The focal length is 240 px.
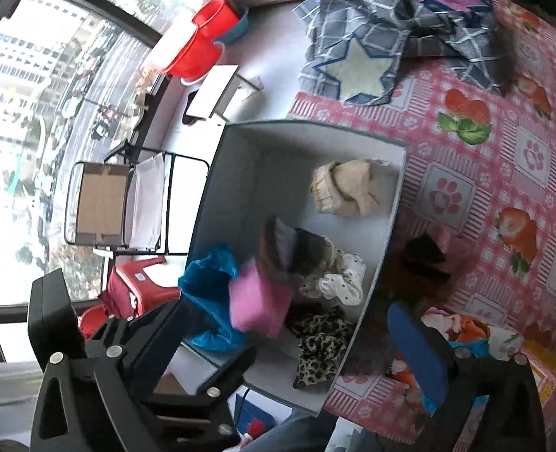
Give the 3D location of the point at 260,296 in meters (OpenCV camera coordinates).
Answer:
(-0.019, 0.073, 0.238)

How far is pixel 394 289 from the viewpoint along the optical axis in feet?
0.858

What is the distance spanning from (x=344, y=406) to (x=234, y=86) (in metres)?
1.176

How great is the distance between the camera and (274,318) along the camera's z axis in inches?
9.90

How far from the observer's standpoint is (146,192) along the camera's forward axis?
97.1 centimetres

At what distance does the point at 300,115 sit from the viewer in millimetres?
332

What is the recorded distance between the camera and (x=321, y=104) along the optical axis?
319 mm

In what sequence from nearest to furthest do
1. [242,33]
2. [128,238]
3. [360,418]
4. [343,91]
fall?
[360,418] < [343,91] < [128,238] < [242,33]

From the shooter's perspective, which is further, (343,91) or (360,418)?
(343,91)

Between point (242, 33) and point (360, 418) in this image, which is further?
point (242, 33)

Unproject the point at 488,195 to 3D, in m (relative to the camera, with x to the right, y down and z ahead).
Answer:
(0.266, -0.041, 0.213)

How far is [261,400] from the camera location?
907 millimetres

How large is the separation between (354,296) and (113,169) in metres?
1.207

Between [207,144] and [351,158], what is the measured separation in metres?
1.047

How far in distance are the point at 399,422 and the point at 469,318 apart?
0.605ft

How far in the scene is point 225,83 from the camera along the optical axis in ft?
2.938

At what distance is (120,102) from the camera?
118.8 centimetres

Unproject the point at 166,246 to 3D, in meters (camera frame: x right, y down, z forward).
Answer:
(-0.474, 0.084, 0.935)

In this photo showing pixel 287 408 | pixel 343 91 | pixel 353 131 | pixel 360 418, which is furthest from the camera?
pixel 287 408

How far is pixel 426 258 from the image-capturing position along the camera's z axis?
211mm

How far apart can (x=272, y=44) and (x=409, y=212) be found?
128.3 cm

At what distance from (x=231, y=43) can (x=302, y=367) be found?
5.453 ft
